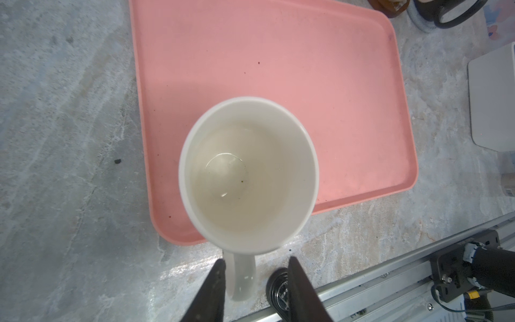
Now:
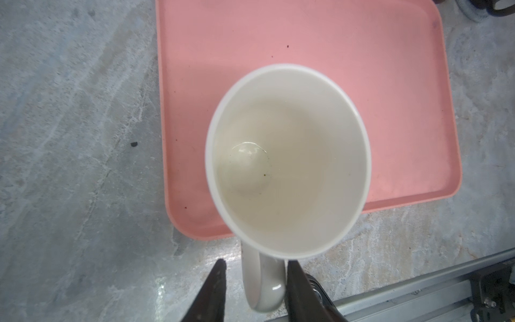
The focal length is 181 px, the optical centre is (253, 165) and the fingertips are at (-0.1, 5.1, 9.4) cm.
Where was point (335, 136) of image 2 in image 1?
[292, 150]
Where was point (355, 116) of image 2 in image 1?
[303, 134]
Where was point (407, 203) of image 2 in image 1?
[372, 198]
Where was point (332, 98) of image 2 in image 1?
[285, 120]
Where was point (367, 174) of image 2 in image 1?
[316, 181]
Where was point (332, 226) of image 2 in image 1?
[290, 225]
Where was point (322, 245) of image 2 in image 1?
[282, 242]
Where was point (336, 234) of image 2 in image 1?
[292, 232]
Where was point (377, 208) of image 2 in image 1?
[346, 204]
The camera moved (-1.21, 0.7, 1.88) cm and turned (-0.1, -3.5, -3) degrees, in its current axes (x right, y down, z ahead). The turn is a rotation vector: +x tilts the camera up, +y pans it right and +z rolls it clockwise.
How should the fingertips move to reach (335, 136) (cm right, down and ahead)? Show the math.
Match in image 1: (292, 150)
Lens distortion: small
Corrected for the turn = (292, 150) rotated by (0.1, 3.5, 3) degrees = (304, 152)
Parallax in x = 304 - 335 = -31 px
Pixels from centre = 304 - 253 = 51 px
Depth = (focal length · move right - pixels from centre · move ahead) / parallax = (181 · (-1.21) - 51 · 1.88) / (-31) = (-219.01 - 95.88) / (-31) = -314.89 / (-31) = 10.2 cm
Right of the camera = (x - centre x) · depth / focal length = (335 - 253) · 10.2 / 181 = 4.6 cm
Down from the camera = (y - centre y) · depth / focal length = (136 - 165) · 10.2 / 181 = -1.6 cm
Offset = (right, down, depth) - fingertips = (4.6, -1.6, 10.2) - (-0.1, 5.1, 9.4) = (4.7, -6.7, 0.8) cm
Between the fingers? no
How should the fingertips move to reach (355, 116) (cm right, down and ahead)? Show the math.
Match in image 1: (303, 134)
Lens distortion: small
Corrected for the turn = (303, 134) rotated by (0.1, 3.5, 3) degrees = (317, 136)
Parallax in x = 317 - 355 = -38 px
Pixels from centre = 317 - 253 = 64 px
Depth = (focal length · move right - pixels from centre · move ahead) / parallax = (181 · (-1.21) - 64 · 1.88) / (-38) = (-219.01 - 120.32) / (-38) = -339.33 / (-38) = 8.9 cm
Right of the camera = (x - centre x) · depth / focal length = (355 - 253) · 8.9 / 181 = 5.0 cm
Down from the camera = (y - centre y) · depth / focal length = (116 - 165) · 8.9 / 181 = -2.4 cm
Offset = (right, down, depth) - fingertips = (5.0, -2.4, 8.9) - (-0.1, 5.1, 9.4) = (5.1, -7.5, -0.5) cm
Between the fingers? no
